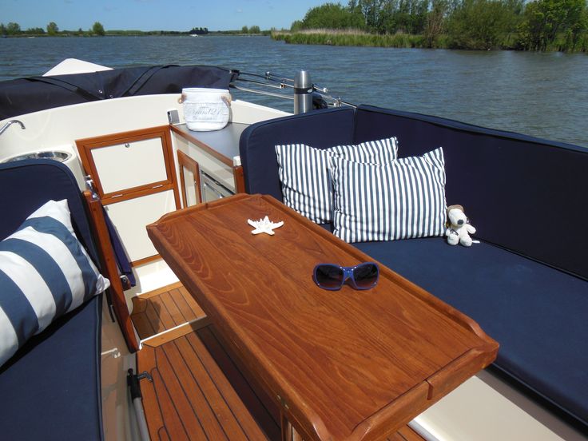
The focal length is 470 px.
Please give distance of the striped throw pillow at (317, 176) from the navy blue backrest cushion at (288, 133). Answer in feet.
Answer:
approximately 0.7 ft
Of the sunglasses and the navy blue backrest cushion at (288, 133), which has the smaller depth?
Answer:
the sunglasses
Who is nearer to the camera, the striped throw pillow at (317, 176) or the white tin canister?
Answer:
the striped throw pillow
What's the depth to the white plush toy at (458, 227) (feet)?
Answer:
approximately 5.0 ft
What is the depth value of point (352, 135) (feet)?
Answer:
approximately 6.3 ft
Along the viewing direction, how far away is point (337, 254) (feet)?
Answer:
approximately 4.1 ft
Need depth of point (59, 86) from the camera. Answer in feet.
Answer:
approximately 7.0 ft
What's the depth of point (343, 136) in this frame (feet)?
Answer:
approximately 6.2 ft
